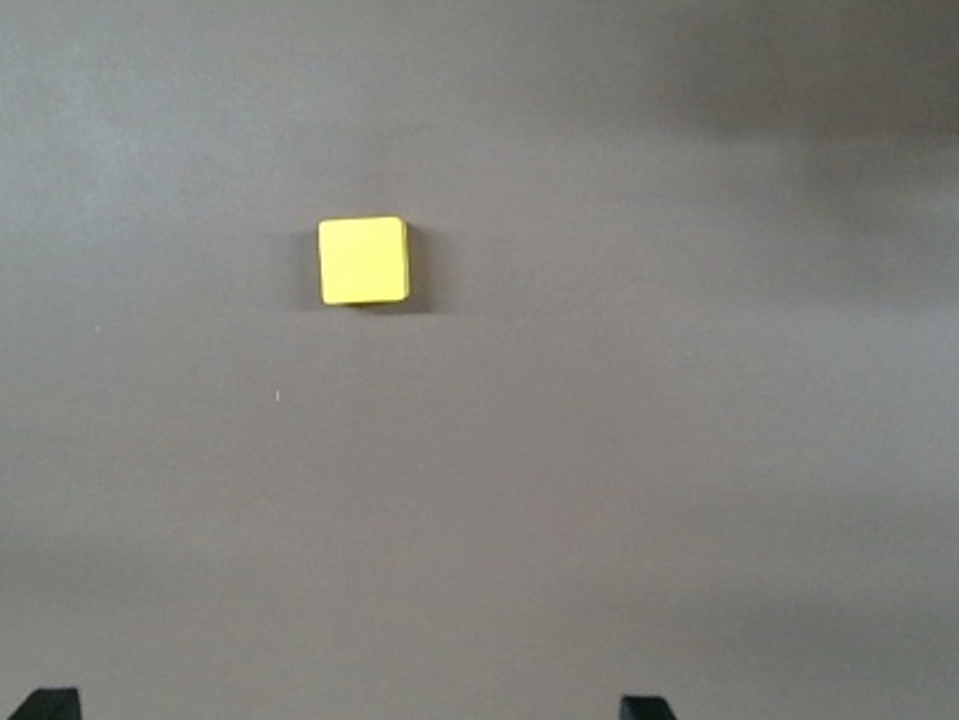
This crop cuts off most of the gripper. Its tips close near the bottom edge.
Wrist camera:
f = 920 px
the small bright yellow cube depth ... 54.5 centimeters
